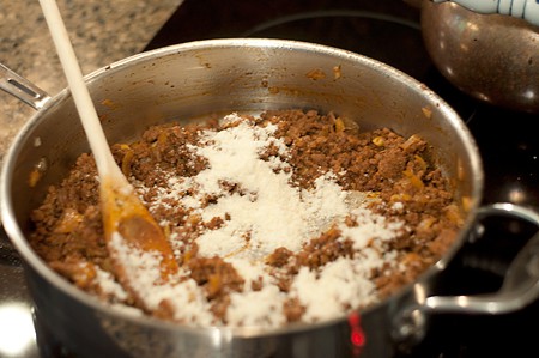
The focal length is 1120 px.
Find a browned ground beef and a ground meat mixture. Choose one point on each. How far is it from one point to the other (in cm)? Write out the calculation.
Browned ground beef: at (307, 161), depth ≈ 73.2 cm
Ground meat mixture: at (261, 218), depth ≈ 69.0 cm
Offset in the image plane ≈ 4.6 cm
Depth offset = 73.2 - 69.0 = 4.2 cm
Straight-line distance = √(offset in the image plane² + depth offset²) = √(4.6² + 4.2²) = 6.2 cm
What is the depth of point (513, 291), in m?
0.563
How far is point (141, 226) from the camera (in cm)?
65.9
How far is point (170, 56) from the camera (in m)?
0.754
